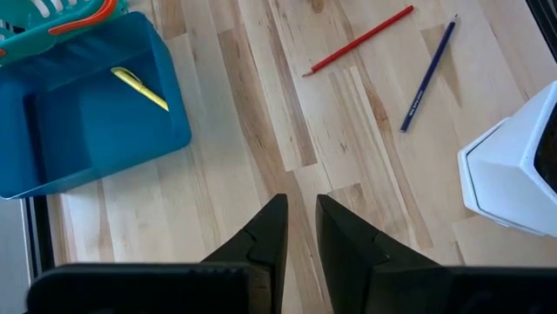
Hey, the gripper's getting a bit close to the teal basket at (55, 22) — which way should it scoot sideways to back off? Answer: Right.
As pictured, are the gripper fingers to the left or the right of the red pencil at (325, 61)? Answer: Left.
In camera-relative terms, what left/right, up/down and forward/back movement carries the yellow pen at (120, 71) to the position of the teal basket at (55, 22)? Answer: Left: 3.4 centimeters, up: 3.4 centimeters, back: 8.3 centimeters.
